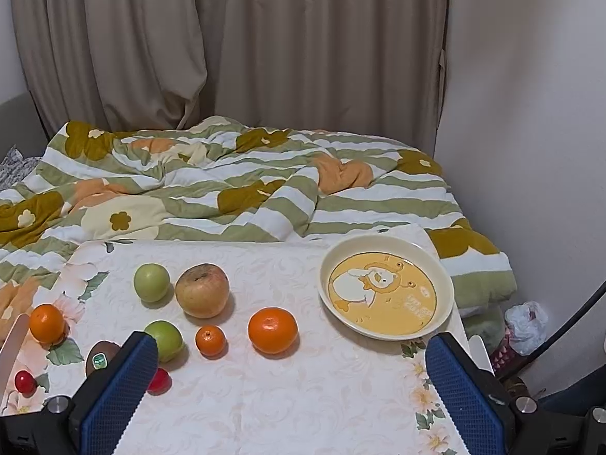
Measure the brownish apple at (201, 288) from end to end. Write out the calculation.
Real size ≈ 7.1 cm
Edge pixels: (194, 266), (211, 317)
Size in pixels = √((211 - 194)² + (317 - 266)²) = 54 px
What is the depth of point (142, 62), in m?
1.186
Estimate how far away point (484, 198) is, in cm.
100.8
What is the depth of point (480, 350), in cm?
33.1
